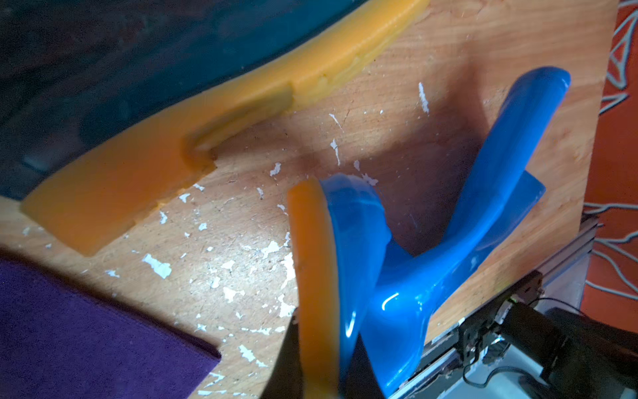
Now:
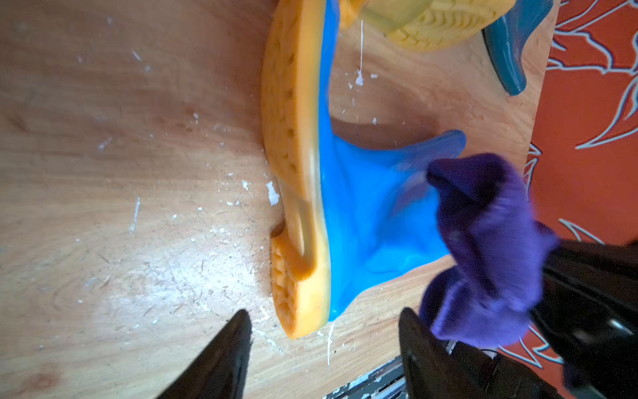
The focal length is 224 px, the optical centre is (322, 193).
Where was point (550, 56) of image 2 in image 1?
out of view
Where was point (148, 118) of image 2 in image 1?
out of view
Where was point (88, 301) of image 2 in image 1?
out of view
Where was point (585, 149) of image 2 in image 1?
out of view
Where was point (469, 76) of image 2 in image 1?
out of view
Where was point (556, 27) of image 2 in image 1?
out of view
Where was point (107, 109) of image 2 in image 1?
out of view
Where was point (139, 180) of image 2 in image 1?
out of view
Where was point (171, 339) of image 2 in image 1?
out of view
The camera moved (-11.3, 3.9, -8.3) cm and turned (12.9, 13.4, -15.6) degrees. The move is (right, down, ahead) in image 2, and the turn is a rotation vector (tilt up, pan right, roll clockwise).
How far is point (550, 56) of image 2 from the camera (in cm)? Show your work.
Same point in image 1: out of view, so can't triangulate
Estimated depth ≈ 55.9 cm
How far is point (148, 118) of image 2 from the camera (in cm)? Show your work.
Same point in image 1: out of view, so can't triangulate
Estimated depth ≈ 14.1 cm
